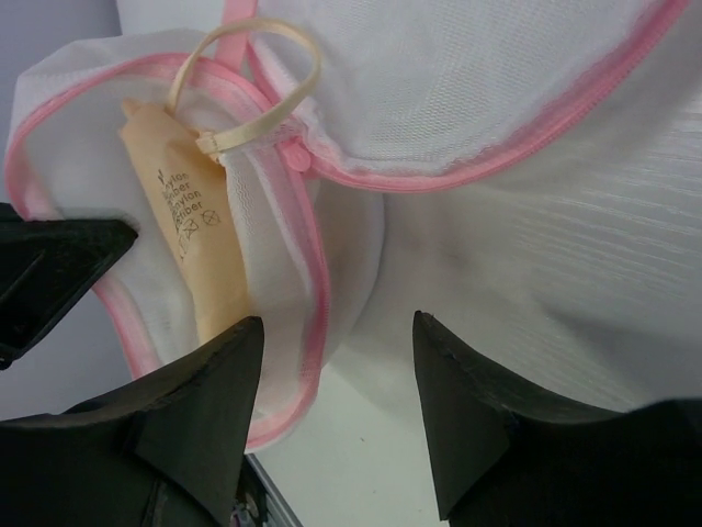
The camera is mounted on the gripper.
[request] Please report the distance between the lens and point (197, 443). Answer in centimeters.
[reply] It's about 8.6 cm away.
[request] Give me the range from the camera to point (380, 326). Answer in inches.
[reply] I'd say 8.9 in.
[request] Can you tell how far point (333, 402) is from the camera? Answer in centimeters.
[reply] Estimated at 29.1 cm.
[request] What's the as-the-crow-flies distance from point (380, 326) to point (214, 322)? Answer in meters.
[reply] I'd say 0.099 m.
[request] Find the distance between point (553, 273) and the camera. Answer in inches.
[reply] About 5.5 in.
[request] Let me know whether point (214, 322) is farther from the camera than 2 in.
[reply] yes
